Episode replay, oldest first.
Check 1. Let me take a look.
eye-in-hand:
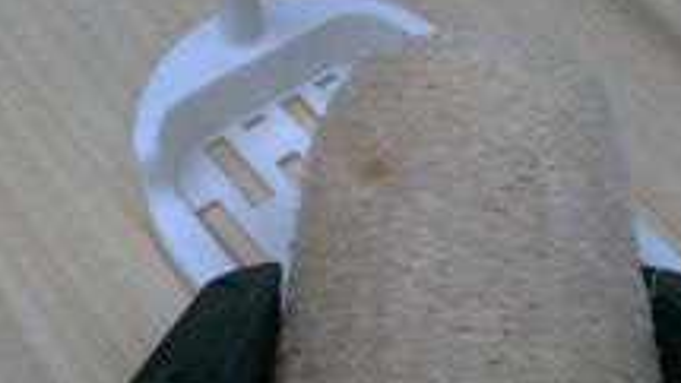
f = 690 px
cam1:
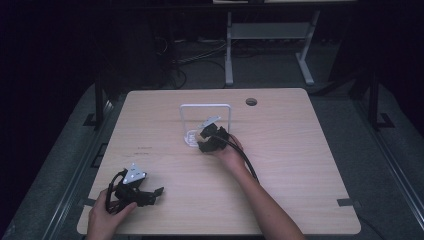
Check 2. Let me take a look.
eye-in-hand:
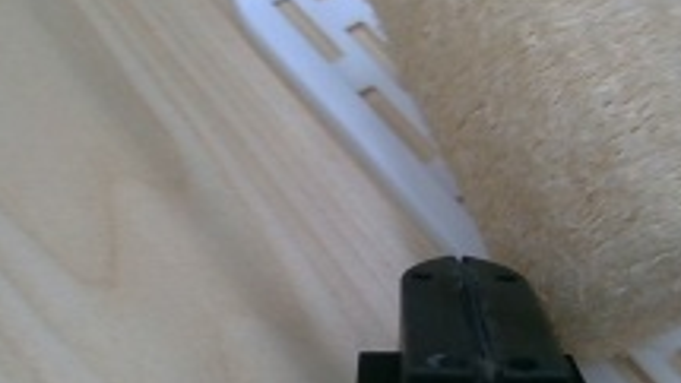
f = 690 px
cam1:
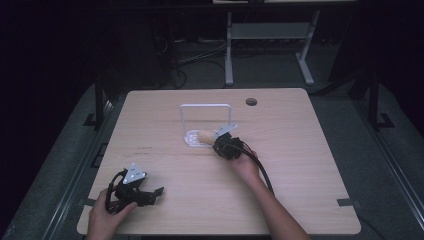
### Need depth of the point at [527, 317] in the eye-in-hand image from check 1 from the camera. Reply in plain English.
About 61 millimetres.

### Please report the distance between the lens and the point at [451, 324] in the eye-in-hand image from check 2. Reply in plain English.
I'd say 82 millimetres.

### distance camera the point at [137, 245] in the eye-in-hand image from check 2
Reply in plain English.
I'd say 130 millimetres.

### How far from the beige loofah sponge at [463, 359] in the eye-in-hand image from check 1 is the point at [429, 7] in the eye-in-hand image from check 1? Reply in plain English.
I'd say 119 millimetres.

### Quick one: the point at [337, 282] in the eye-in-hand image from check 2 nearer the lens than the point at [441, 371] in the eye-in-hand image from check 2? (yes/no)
no

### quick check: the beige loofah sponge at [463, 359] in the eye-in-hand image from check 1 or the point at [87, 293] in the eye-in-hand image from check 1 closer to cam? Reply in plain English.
Going with the beige loofah sponge at [463, 359] in the eye-in-hand image from check 1.

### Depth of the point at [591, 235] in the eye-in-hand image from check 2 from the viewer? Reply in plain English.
That's 101 millimetres.

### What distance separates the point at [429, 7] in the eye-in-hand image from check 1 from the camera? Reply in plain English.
It's about 163 millimetres away.

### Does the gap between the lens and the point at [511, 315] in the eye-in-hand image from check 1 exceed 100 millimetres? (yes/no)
no

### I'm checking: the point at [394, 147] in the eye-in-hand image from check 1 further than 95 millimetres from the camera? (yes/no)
no

